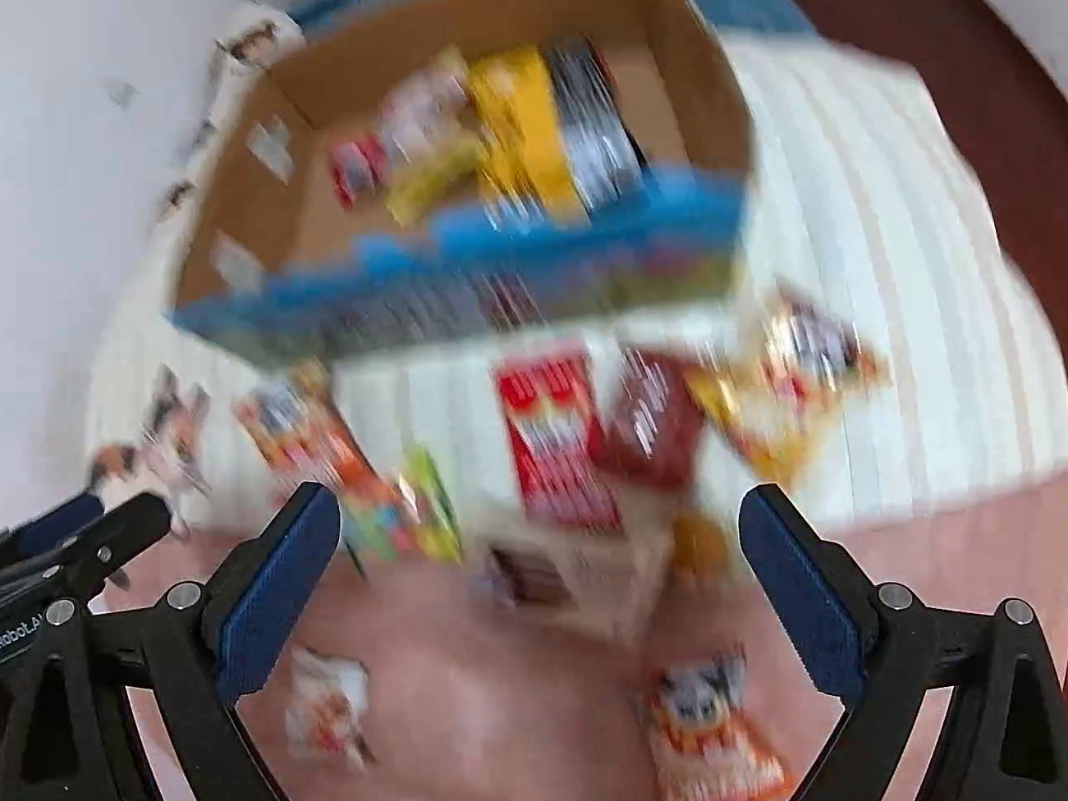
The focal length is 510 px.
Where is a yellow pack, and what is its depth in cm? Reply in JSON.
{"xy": [525, 133], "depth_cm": 32.8}
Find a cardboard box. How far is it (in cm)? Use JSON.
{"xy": [254, 182], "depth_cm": 34.3}
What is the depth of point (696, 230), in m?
0.204
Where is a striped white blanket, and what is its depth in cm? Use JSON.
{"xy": [895, 248], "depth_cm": 27.0}
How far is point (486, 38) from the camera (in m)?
0.359
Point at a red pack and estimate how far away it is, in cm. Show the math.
Location: (558, 437)
Opposite edges: (538, 359), (574, 529)
Span in pixels = √((574 − 538)² + (529 − 359)²) = 174 px
Actual span ≈ 10.2 cm
Distance = focal length × actual span / span in pixels = 510 × 10.2 / 174 = 29.9 cm
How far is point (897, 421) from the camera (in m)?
0.235
